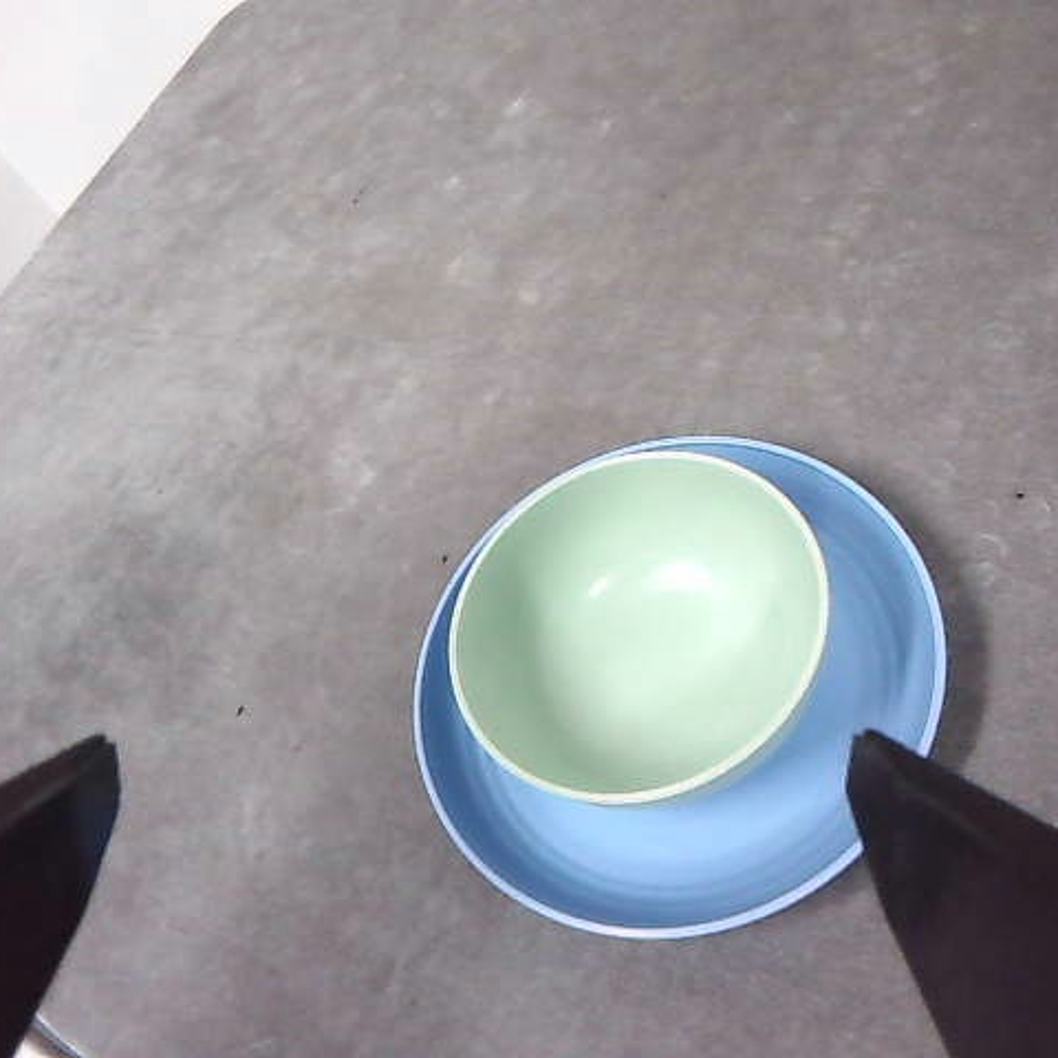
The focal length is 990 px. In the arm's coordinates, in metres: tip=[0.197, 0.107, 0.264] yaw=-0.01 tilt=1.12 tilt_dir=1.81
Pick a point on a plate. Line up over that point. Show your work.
Plate: pixel (873, 664)
Where the gripper would land: below the picture
Offset right in the picture ~ 0.039 m
Offset up in the picture ~ 0.132 m
Picture right, in the arm's axes = (cos(yaw), sin(yaw)) = (cos(-0.01), sin(-0.01)) = (1.000, -0.010)
Picture up, in the arm's axes = (-sin(yaw), cos(yaw)) = (0.010, 1.000)
Move = offset right * picture right + offset up * picture up = 0.039 * (1.000, -0.010) + 0.132 * (0.010, 1.000) = (0.040, 0.132) m
New position = tip + move = (0.197, 0.107) + (0.040, 0.132) = (0.237, 0.239) m
Distance to move = sqrt(0.040**2 + 0.132**2) = 0.138 m
Already lined up (within 0.02 m)? 0.138 >= 0.02, so no
